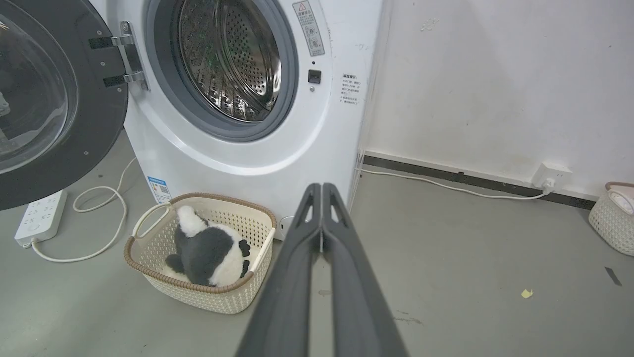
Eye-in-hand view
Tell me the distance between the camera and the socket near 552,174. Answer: 0.828 m
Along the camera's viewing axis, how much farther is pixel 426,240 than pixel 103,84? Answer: 0.271 m
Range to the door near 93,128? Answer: 0.488 m
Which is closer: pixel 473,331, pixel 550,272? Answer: pixel 473,331
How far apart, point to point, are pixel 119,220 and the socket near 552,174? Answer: 1.467 m
